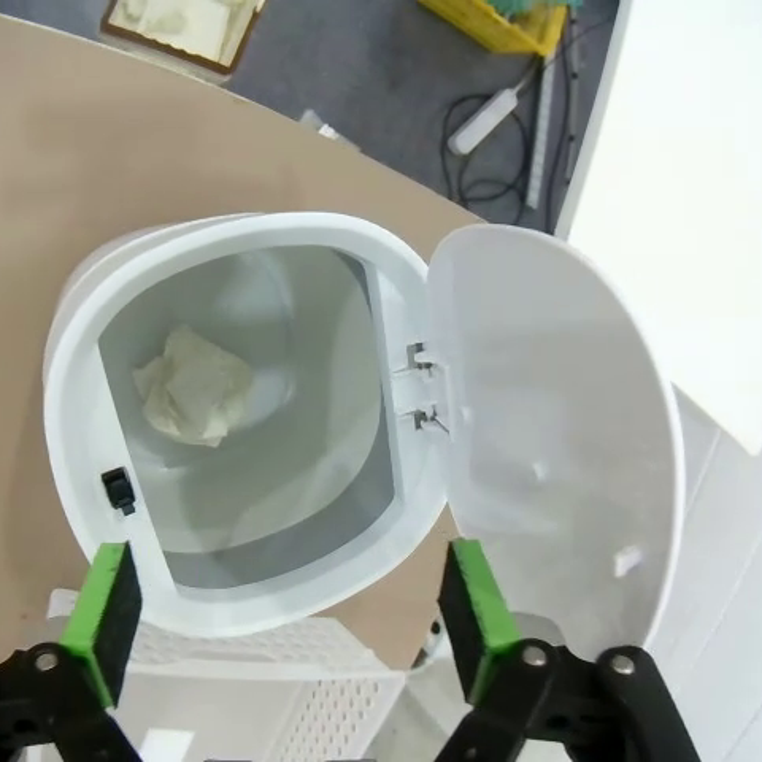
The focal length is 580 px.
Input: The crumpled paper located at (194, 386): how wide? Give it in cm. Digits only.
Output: 5.2
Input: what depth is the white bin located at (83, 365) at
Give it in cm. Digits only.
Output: 14.4
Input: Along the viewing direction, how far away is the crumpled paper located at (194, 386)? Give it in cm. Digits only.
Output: 26.9
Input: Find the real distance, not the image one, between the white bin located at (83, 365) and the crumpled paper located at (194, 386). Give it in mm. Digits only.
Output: 125
